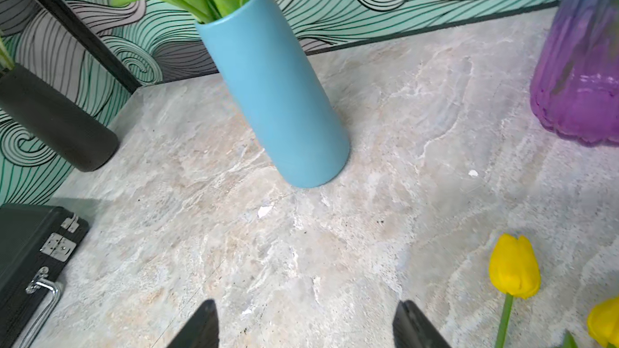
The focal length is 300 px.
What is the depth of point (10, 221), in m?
0.51
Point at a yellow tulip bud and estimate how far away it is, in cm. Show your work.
Pixel: (514, 270)
Opposite edges: (512, 295), (518, 239)
Span in pixels = √((518 − 512)² + (295 − 239)²) = 56 px
Physical span ≈ 4.2 cm
Depth = focal length × physical span / span in pixels = 300 × 4.2 / 56 = 22.5 cm
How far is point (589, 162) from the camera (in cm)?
28.7
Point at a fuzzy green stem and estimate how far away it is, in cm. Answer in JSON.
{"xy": [508, 297], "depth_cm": 23.2}
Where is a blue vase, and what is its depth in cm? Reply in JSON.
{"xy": [250, 42], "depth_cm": 26.1}
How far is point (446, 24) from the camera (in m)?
0.51
